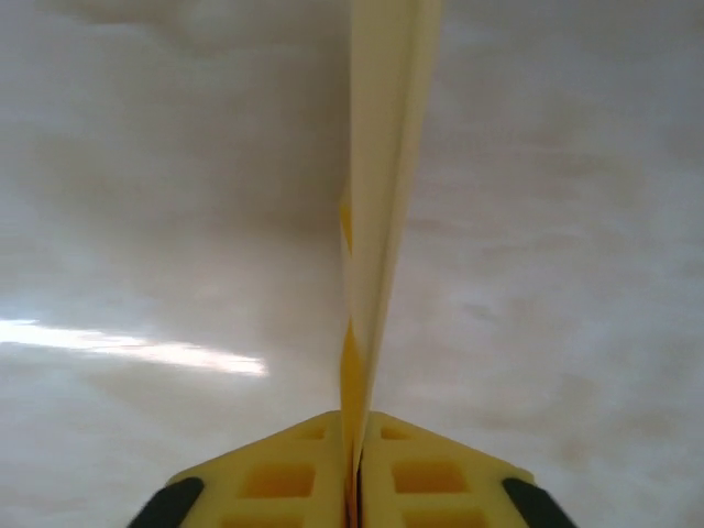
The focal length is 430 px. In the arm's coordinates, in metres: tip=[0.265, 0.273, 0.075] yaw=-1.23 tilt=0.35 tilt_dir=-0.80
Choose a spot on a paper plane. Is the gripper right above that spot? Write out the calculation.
Paper plane: pixel (385, 143)
Spot straight below the gripper: (293, 314)
Gap right in the picture ~ 0.035 m
Gap up in the picture ~ 0.058 m
Picture right, in the arm's axes = (cos(yaw), sin(yaw)) = (cos(-1.23), sin(-1.23)) = (0.334, -0.942)
Picture up, in the arm's axes = (-sin(yaw), cos(yaw)) = (0.942, 0.334)
Move = gap right * picture right + gap up * picture up = 0.035 * (0.334, -0.942) + 0.058 * (0.942, 0.334) = (0.066, -0.014) m
Goal = tip + move = (0.265, 0.273) + (0.066, -0.014) = (0.331, 0.259) m
Length of the move = sqrt(0.066**2 + (-0.014)**2) = 0.067 m
Lined up (within 0.02 m)? 0.067 >= 0.02, so no
